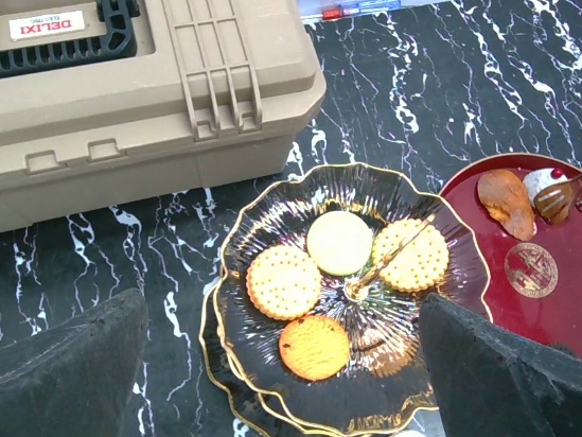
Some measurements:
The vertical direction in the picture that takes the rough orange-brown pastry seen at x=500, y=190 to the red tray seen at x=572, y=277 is down.
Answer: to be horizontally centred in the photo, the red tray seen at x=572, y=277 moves left.
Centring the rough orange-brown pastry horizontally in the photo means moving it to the left.
